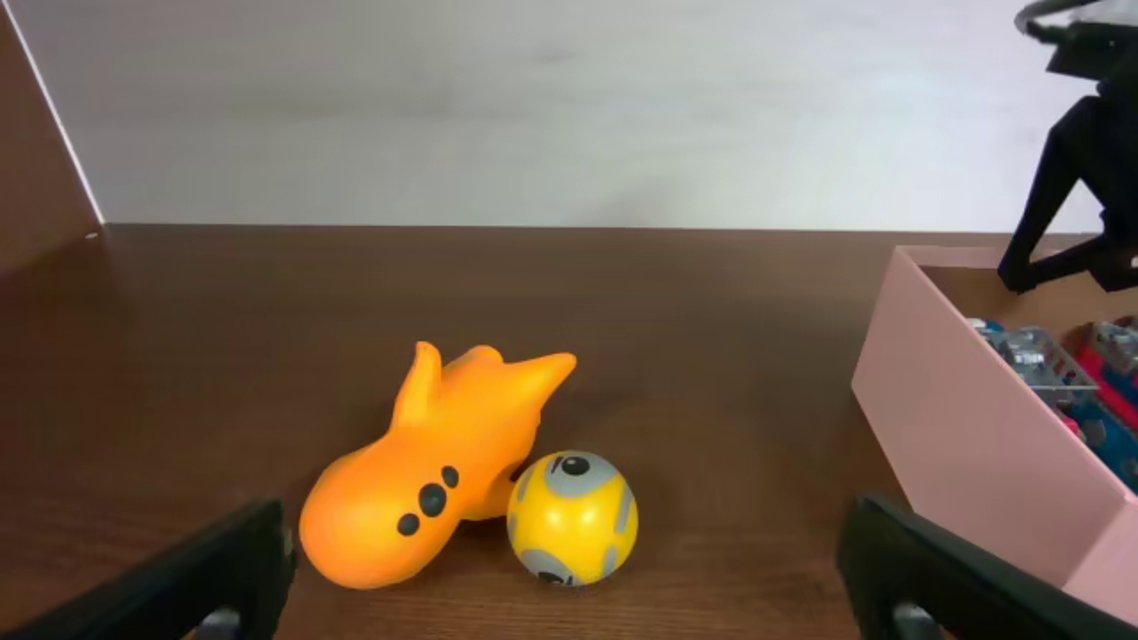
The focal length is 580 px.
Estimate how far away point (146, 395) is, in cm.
38.3
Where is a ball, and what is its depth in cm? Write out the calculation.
Pixel: (569, 516)
Opposite edges: (572, 450), (572, 585)
Size in pixels = 585 - 450 = 135 px
Actual size ≈ 5.7 cm
Depth = focal length * actual size / size in pixels = 580 * 5.7 / 135 = 24.5 cm
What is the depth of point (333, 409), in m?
0.37
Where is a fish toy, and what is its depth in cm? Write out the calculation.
Pixel: (436, 472)
Opposite edges: (346, 586), (509, 363)
Size in pixels = sqrt((509 - 346)^2 + (586 - 363)^2) = 276 px
Actual size ≈ 12.8 cm
Depth = focal length * actual size / size in pixels = 580 * 12.8 / 276 = 26.9 cm
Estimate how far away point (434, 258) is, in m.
0.56
